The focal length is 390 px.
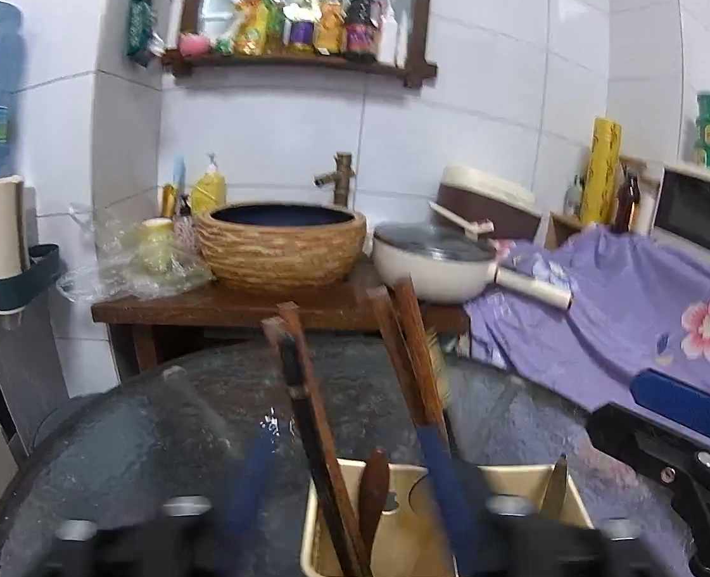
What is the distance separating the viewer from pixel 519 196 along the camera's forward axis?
97.7 centimetres

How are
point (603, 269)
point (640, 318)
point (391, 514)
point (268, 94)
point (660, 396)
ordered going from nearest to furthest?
point (660, 396) → point (391, 514) → point (640, 318) → point (603, 269) → point (268, 94)

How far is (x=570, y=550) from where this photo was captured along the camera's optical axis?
0.057 m

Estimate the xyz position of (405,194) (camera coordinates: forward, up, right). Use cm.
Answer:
(114.6, 28.3, 15.2)

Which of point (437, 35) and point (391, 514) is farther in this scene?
point (437, 35)

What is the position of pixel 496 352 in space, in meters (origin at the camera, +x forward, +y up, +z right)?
(0.769, -0.128, 0.297)

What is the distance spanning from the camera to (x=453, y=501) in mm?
78

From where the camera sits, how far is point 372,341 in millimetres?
648

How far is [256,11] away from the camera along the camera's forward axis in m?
0.822

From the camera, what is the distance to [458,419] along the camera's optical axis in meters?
0.464

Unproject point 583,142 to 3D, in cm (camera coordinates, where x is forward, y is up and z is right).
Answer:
(115.1, 53.9, 80.6)

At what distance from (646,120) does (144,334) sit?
1.549 metres

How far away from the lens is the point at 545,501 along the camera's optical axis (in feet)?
0.586

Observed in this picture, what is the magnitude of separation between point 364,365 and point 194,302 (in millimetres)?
373

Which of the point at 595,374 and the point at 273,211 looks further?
the point at 273,211

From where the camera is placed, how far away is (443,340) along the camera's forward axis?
0.809 m

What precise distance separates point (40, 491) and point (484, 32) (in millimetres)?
1441

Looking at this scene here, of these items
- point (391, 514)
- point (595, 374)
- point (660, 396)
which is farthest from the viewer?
point (595, 374)

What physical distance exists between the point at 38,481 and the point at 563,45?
1659mm

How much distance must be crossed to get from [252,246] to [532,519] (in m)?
0.698

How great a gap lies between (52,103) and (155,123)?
386 mm

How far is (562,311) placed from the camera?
29.24 inches
